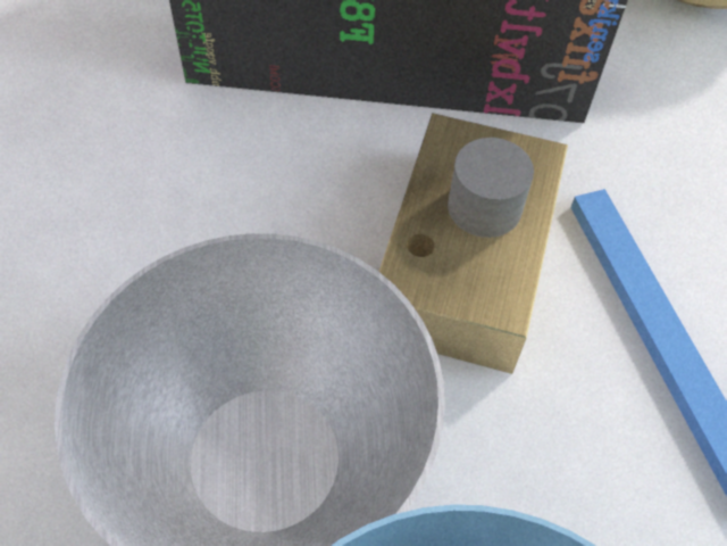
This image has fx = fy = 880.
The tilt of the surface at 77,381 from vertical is 10 degrees.
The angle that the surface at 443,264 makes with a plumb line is 90 degrees.
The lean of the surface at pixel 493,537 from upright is 2 degrees.
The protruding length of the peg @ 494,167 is 2 cm.
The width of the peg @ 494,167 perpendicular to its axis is 2 cm.
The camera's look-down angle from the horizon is 58 degrees.
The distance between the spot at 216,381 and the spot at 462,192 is 9 cm.
